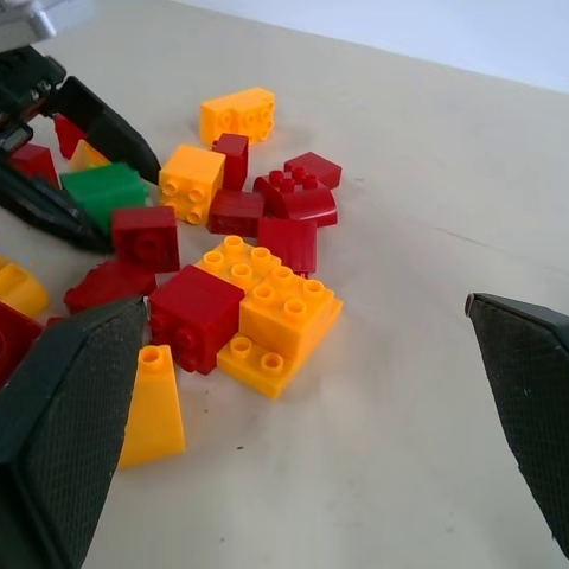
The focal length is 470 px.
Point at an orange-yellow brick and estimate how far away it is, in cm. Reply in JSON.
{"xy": [245, 112], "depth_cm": 34.8}
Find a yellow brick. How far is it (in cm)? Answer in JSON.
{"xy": [154, 435], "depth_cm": 17.1}
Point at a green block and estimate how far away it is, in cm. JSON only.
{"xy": [101, 190], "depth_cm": 25.1}
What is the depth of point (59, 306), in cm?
22.6
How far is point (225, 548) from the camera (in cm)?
15.7
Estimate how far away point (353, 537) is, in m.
0.160
